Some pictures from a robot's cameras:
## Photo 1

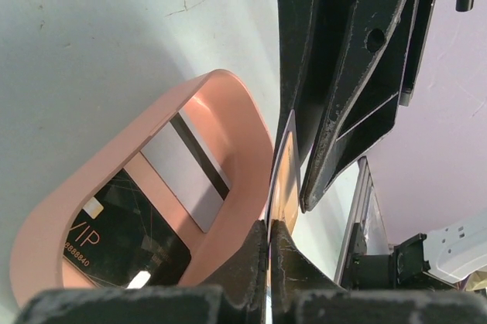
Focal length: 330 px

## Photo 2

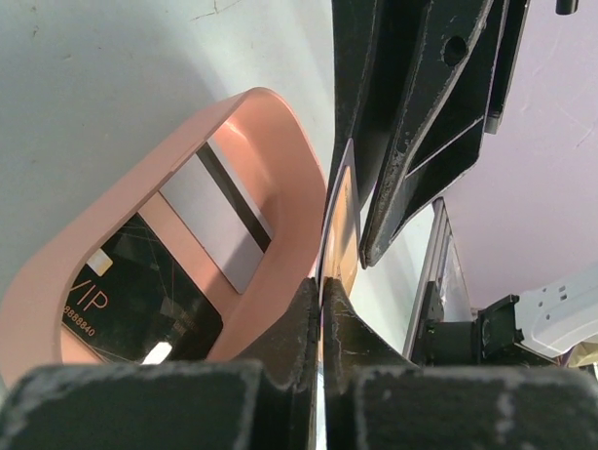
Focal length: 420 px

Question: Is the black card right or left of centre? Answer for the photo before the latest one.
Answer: Left.

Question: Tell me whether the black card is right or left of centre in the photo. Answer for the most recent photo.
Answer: Left.

